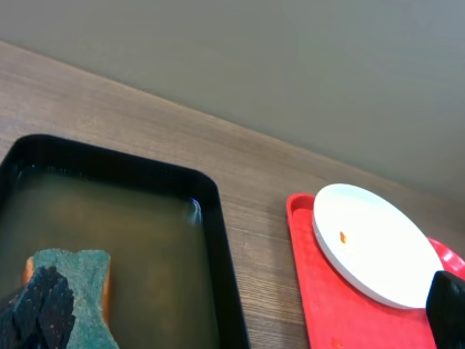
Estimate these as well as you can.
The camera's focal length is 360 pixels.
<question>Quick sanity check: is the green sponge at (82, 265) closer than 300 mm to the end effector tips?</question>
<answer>Yes.</answer>
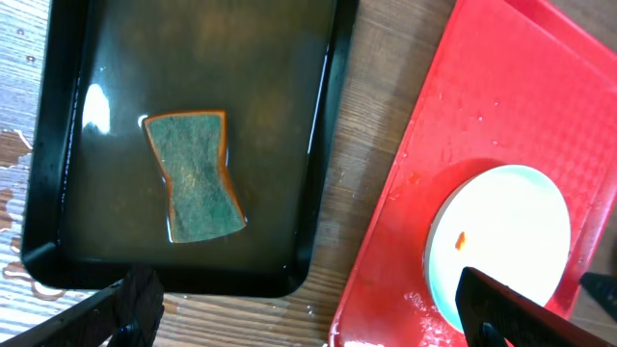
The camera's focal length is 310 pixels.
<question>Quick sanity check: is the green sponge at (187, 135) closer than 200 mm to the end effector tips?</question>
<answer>Yes.</answer>
